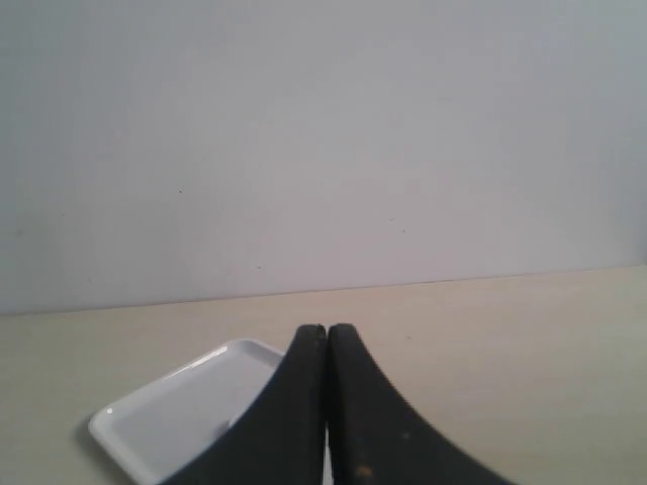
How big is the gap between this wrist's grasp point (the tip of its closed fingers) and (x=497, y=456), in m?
0.36

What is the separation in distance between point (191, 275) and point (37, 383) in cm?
22.9

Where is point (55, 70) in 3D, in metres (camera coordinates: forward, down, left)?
(0.610, -0.185, 0.324)

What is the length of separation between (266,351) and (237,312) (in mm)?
127

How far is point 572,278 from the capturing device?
72.0 cm

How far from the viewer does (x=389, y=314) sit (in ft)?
2.13

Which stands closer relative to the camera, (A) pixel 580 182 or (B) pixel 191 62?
(B) pixel 191 62

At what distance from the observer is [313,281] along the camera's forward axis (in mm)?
731

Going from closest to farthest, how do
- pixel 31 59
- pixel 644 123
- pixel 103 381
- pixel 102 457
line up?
1. pixel 102 457
2. pixel 103 381
3. pixel 31 59
4. pixel 644 123

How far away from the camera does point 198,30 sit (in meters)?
0.60

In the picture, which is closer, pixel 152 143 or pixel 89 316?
pixel 152 143

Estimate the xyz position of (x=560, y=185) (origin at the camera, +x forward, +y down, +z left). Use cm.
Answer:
(68.7, -5.1, -32.6)

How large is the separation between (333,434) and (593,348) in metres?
0.55

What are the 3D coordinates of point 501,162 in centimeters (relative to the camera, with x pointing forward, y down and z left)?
(67.2, -8.2, -24.1)

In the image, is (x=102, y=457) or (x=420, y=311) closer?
(x=102, y=457)

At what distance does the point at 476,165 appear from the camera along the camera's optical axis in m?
0.67

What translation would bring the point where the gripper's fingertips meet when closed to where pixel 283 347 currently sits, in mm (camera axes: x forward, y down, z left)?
(473, 114, 47)

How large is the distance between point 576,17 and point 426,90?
194 mm

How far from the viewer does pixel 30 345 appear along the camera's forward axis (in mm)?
648

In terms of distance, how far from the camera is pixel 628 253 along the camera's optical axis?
730 mm

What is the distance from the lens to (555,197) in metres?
0.69

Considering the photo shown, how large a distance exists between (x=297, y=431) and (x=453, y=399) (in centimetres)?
44.8

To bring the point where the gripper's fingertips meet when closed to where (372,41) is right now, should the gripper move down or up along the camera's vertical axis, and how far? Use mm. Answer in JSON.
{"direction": "up", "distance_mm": 254}

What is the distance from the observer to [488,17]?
60.3 cm

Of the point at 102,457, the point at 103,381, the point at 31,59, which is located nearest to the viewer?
the point at 102,457

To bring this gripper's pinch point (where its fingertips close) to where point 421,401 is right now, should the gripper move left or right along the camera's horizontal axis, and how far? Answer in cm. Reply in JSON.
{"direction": "right", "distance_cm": 9.3}

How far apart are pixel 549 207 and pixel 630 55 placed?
21.2cm
